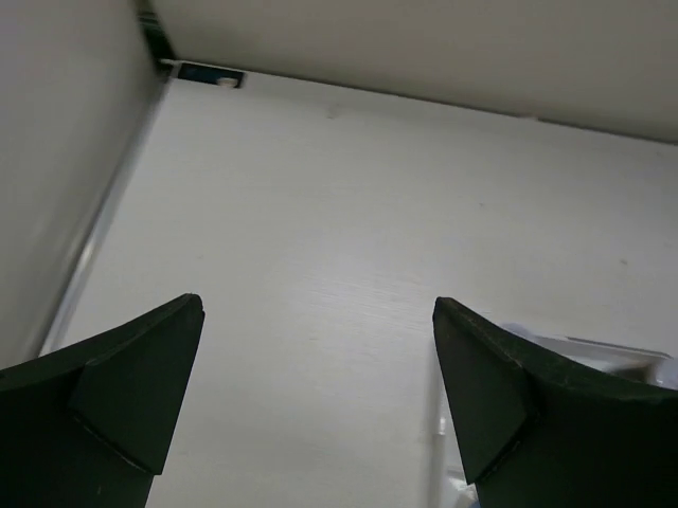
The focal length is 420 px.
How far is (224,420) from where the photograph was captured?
1.578 feet

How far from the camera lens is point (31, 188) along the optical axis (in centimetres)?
49.4

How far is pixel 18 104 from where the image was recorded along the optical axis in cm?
45.5

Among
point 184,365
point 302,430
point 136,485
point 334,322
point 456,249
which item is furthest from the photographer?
point 456,249

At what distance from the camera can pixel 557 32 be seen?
521mm

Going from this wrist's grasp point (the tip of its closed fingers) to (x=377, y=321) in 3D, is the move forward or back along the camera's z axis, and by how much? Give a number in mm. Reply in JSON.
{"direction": "forward", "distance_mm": 374}

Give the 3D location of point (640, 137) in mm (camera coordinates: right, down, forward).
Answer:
(479, -188, 637)

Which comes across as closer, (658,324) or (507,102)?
(658,324)

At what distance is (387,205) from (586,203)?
0.284m

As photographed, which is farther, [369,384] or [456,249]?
[456,249]

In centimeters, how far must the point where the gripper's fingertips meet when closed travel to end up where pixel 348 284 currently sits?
39.1

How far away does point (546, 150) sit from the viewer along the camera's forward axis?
611mm

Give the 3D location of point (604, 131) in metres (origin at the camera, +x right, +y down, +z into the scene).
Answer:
(0.426, -0.197, 0.640)

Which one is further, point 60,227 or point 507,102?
point 507,102

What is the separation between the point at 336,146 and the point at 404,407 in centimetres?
36.8

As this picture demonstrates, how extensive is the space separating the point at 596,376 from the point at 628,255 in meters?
0.601

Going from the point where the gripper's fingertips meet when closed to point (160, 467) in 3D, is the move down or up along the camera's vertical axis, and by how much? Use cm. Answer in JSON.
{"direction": "down", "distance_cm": 4.3}

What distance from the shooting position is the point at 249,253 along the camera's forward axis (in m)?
0.549

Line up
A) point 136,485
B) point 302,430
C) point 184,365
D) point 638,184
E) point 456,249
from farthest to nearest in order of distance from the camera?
1. point 638,184
2. point 456,249
3. point 302,430
4. point 184,365
5. point 136,485

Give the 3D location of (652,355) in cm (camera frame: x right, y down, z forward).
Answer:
(39.5, 11.9, 50.5)

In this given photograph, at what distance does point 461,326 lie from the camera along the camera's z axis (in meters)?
0.116

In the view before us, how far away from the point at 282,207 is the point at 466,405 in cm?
48.3

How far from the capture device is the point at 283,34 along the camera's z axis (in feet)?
1.973

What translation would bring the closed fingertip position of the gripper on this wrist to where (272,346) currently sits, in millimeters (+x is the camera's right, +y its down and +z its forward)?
(-66, 92, 361)

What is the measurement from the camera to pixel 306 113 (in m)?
0.625

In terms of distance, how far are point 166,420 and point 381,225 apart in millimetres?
470

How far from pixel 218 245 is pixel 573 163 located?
522 mm
